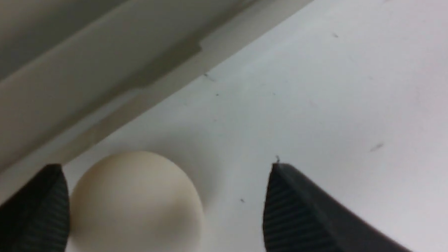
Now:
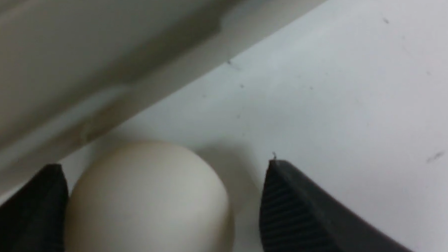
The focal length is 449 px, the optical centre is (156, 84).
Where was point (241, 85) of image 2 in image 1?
[216, 94]
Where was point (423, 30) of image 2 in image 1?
[366, 42]
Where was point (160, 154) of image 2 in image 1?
[149, 153]
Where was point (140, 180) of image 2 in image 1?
[133, 174]
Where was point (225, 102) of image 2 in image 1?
[203, 109]
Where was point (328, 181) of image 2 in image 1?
hidden
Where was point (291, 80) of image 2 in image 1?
[257, 88]
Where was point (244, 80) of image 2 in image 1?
[219, 90]
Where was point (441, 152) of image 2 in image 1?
[381, 143]
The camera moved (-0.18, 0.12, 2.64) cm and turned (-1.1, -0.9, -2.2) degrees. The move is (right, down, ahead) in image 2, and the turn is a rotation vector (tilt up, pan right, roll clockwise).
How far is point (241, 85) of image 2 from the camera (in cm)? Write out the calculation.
Same point in image 1: (216, 94)
Lens distortion: small
With the camera's turn undone = (216, 94) rotated by (1.1, 0.9, 2.2) degrees = (223, 88)
Parallax in x = 223 - 241 = -18 px
Pixels from centre = 223 - 156 = 67 px
Depth = (focal length · move right - pixels from centre · move ahead) / parallax = (449 · (-0.18) - 67 · 2.64) / (-18) = (-80.82 - 176.88) / (-18) = -257.7 / (-18) = 14.3 cm
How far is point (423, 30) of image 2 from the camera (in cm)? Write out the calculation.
Same point in image 1: (366, 42)
Lens distortion: small
With the camera's turn undone = (366, 42) rotated by (1.1, 0.9, 2.2) degrees = (377, 41)
Parallax in x = 377 - 423 = -46 px
Pixels from centre = 377 - 156 = 221 px
Depth = (focal length · move right - pixels from centre · move ahead) / parallax = (449 · (-0.18) - 221 · 2.64) / (-46) = (-80.82 - 583.44) / (-46) = -664.26 / (-46) = 14.4 cm
